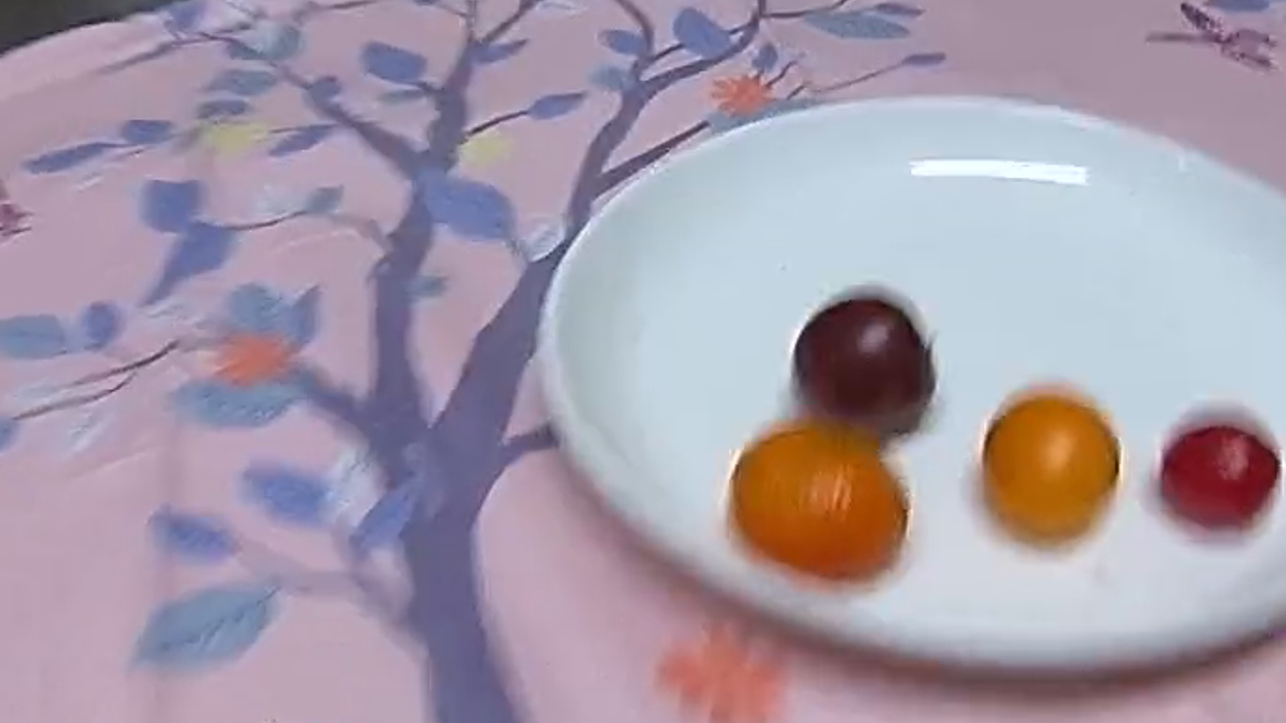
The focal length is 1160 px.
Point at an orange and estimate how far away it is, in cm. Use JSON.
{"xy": [814, 497], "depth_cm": 26.3}
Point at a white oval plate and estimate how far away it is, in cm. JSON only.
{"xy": [1075, 251], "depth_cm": 39.0}
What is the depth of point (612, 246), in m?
0.35
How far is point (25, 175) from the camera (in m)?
0.43
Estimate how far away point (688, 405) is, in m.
0.33
